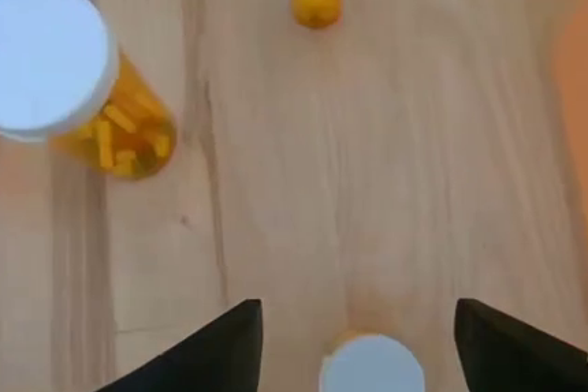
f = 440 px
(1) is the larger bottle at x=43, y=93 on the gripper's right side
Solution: No
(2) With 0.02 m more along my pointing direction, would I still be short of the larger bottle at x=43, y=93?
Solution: Yes
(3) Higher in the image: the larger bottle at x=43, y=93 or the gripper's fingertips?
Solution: The larger bottle at x=43, y=93
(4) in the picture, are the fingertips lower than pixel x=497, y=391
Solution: No
